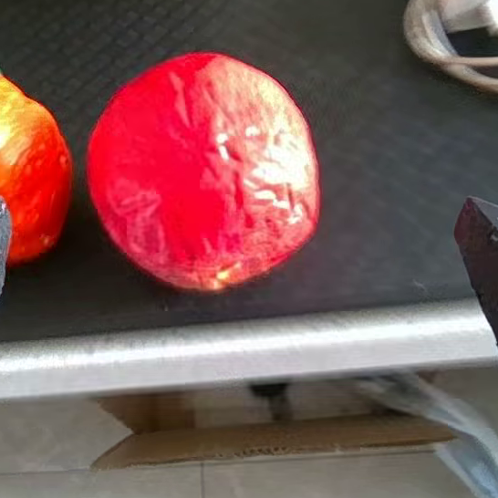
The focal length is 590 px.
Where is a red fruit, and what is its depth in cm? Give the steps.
Position in the image: (203, 168)
Opposite edges: (156, 65), (251, 277)
Span in the image = √((251 − 156)² + (277 − 65)²) = 232 px
True span ≈ 7.7 cm
Distance from the camera = focal length × true span / span in the image = 590 × 7.7 / 232 = 19.6 cm
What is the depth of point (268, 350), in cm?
22.1
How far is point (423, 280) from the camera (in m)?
0.218
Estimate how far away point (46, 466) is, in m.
1.065
